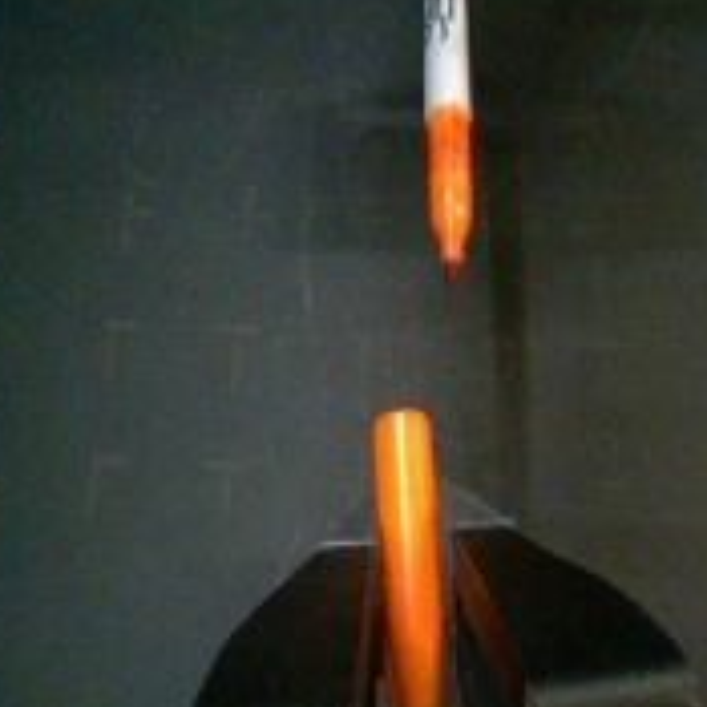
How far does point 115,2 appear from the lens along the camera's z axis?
31.7 centimetres

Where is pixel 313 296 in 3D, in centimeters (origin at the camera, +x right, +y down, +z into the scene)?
(-1.6, -1.7, 26.0)

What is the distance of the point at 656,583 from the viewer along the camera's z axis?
214mm

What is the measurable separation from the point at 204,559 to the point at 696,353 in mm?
197

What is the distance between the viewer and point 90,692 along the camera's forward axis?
8.71 inches

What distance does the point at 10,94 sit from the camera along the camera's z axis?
12.04 inches

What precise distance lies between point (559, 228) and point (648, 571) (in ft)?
0.355

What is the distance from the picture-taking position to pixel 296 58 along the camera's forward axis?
29.7 cm

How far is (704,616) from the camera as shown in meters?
0.209

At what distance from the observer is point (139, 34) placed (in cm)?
31.0

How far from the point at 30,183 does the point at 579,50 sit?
248 mm

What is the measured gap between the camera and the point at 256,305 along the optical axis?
10.29 inches

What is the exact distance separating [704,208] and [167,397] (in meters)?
0.226

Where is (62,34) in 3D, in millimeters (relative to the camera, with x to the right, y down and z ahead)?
(-137, -112, 314)

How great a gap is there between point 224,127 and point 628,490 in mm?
204

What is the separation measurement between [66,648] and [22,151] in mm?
168

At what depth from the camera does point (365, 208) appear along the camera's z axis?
27.1cm

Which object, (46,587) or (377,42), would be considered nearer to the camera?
(46,587)

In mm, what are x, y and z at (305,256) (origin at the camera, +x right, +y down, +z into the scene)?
(-20, -29, 266)

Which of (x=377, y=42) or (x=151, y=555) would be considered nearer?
(x=151, y=555)
